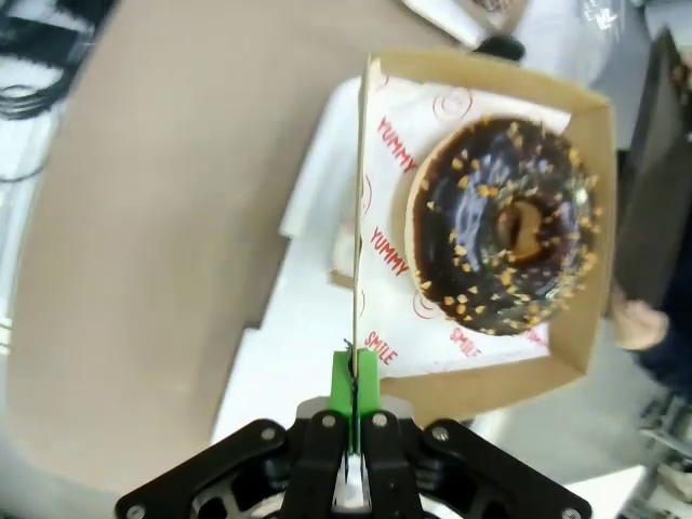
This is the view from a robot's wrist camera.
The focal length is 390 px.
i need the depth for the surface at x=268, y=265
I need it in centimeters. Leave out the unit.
40
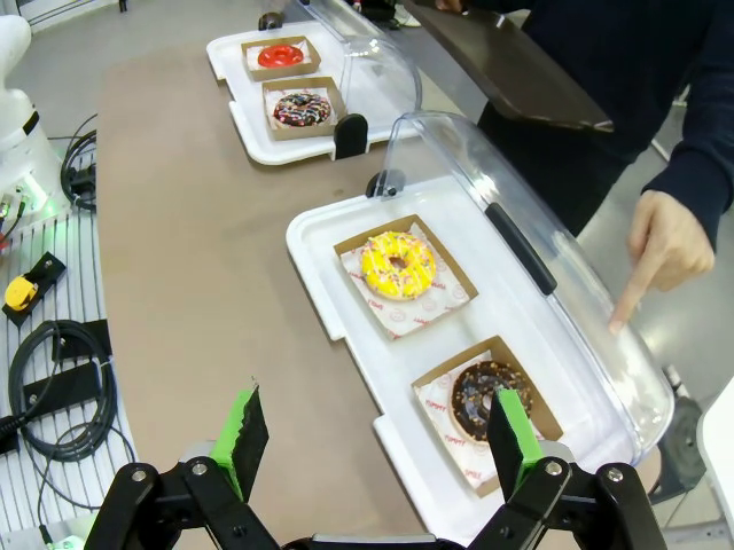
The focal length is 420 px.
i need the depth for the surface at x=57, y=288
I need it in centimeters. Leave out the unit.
61
